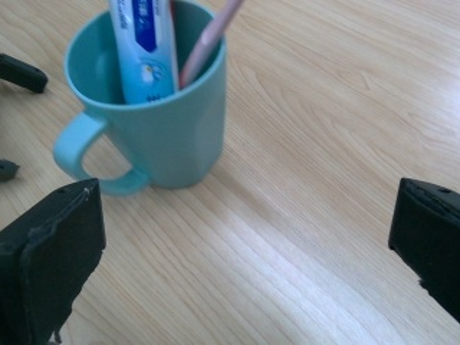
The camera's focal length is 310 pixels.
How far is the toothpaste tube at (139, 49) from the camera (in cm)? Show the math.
Actual span: about 3.1 cm
Edges: (118, 52), (175, 45)
Span in the image = sqrt((175 - 118)^2 + (52 - 45)^2) = 57 px
Depth = focal length * actual span / span in the image = 310 * 3.1 / 57 = 16.9 cm
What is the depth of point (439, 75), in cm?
27.0
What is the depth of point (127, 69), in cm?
17.1
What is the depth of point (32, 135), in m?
0.272
